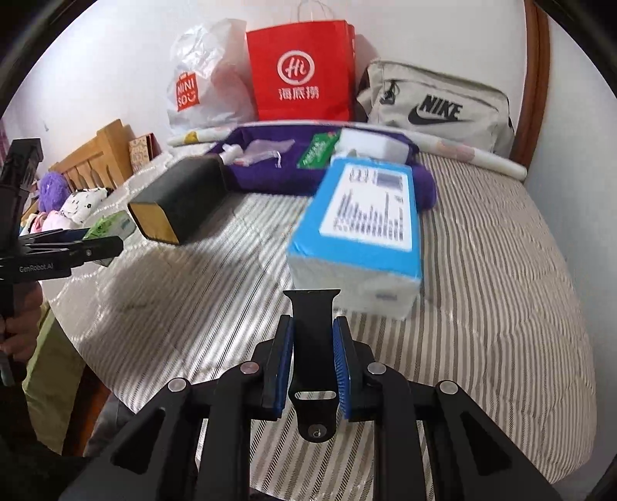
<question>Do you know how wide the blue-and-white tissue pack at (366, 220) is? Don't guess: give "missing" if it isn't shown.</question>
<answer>88 mm</answer>
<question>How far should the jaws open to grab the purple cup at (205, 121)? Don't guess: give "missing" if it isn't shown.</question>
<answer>missing</answer>
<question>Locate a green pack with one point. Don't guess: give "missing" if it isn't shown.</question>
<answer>(112, 226)</answer>
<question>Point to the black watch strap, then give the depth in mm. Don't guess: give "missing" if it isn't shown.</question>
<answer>(314, 339), 120 mm</answer>
